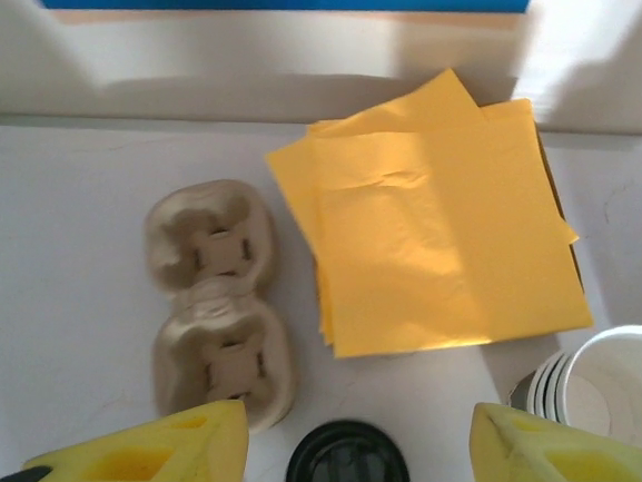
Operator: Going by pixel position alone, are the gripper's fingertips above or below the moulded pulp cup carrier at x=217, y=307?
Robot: Below.
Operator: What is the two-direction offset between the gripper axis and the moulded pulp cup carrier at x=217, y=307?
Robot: Left: 11.1 centimetres and down: 11.2 centimetres.
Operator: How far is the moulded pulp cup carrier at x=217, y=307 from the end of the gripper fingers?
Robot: 27.4 centimetres.
